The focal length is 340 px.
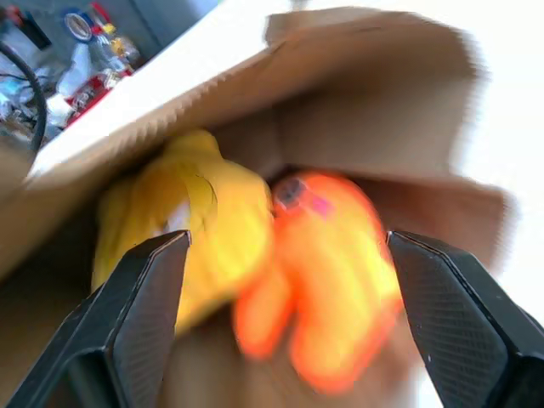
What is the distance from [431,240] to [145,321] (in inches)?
2.81

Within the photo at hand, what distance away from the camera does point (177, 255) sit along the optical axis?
0.296 feet

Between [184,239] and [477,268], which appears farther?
[184,239]

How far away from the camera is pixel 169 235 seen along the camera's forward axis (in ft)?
0.319

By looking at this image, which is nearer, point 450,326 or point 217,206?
point 450,326

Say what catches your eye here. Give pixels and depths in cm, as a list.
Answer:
- yellow toy [183,222]: 14.5 cm
- orange toy [335,263]: 14.2 cm

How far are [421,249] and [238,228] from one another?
78mm

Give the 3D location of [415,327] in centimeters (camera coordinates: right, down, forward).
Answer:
(3.8, 3.2, 8.6)

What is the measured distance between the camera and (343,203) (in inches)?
6.10

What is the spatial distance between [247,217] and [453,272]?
0.088 metres

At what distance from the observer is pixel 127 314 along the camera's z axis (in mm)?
61

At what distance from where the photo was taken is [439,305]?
74 mm

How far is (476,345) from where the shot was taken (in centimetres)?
6.2

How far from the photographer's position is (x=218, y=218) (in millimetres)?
144

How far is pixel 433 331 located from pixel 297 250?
0.265 feet

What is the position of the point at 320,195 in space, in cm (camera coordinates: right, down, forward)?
(2.5, -0.4, 15.9)

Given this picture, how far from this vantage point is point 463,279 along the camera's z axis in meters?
0.068

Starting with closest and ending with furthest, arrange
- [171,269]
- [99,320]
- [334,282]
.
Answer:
[99,320] < [171,269] < [334,282]
